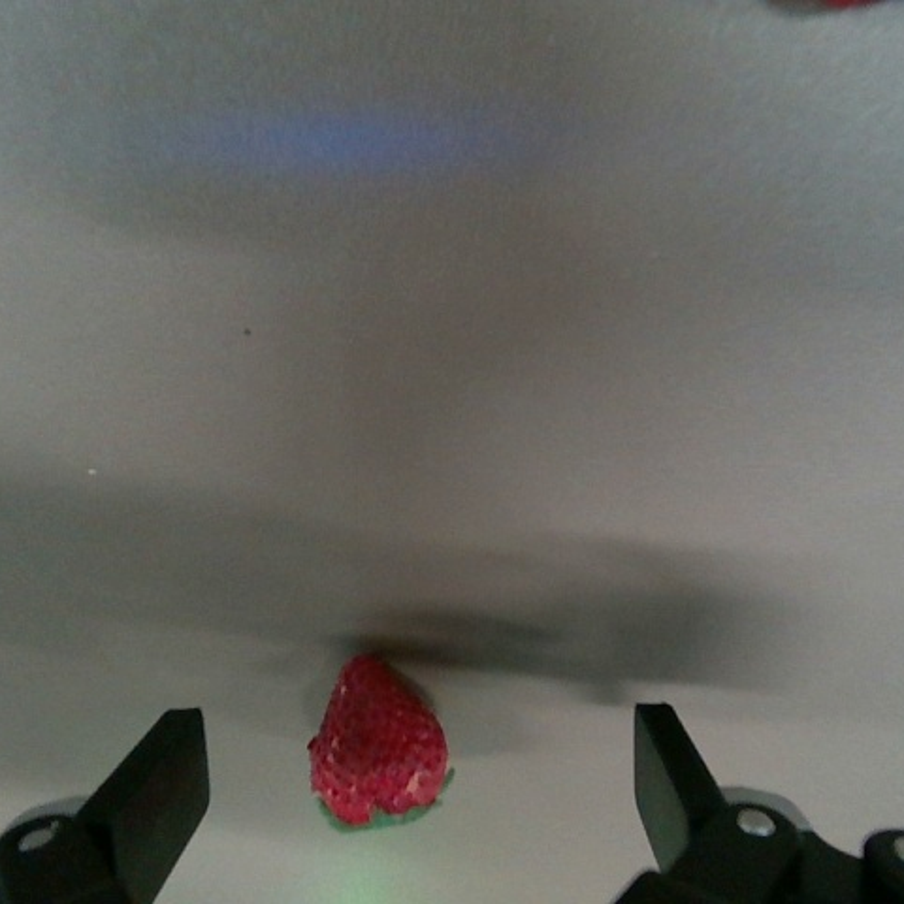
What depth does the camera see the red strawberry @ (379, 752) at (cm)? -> 16.1
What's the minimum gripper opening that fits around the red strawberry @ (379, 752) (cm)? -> 3.0
